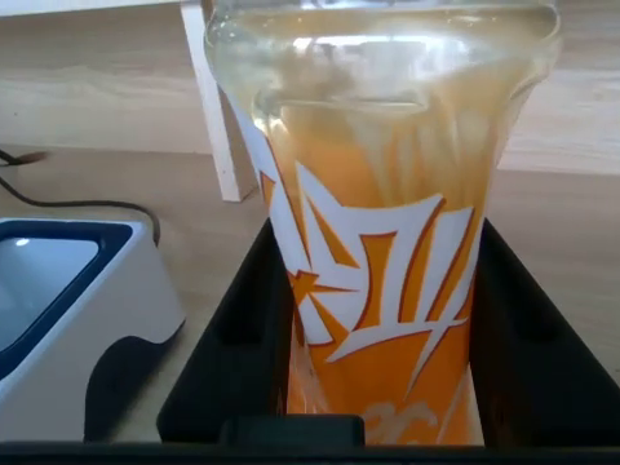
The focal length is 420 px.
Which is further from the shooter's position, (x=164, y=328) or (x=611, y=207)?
(x=611, y=207)

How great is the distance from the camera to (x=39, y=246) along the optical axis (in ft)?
0.711

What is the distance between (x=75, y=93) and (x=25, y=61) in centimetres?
7.1

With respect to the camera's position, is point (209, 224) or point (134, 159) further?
point (134, 159)

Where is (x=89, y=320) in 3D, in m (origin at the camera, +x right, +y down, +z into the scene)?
(-0.090, 0.037, 0.182)

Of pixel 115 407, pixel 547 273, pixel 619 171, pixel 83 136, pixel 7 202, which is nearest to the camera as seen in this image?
pixel 115 407

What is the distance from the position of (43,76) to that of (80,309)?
1.530 ft

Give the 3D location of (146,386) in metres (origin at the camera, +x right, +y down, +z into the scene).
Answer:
(-0.082, 0.079, 0.221)

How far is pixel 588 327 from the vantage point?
21.5cm

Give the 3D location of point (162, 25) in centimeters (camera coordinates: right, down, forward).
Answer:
(-14.3, -20.3, 42.3)

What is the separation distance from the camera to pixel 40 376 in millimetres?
162

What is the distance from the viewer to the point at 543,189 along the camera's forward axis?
0.327 metres

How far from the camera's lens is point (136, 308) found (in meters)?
0.209

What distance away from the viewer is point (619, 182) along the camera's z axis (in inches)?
12.32

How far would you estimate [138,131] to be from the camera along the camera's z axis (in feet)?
1.670

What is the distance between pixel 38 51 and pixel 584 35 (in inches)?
21.98

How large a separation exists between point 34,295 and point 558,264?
0.944ft

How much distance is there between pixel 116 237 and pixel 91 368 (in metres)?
0.061

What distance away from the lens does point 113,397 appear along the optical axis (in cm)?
19.8

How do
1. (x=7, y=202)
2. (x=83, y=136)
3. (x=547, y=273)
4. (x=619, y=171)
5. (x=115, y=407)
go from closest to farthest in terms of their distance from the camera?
(x=115, y=407)
(x=547, y=273)
(x=619, y=171)
(x=7, y=202)
(x=83, y=136)

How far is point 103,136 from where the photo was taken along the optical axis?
53.6 cm

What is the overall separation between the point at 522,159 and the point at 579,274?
0.141 meters

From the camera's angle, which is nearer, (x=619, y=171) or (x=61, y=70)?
(x=619, y=171)
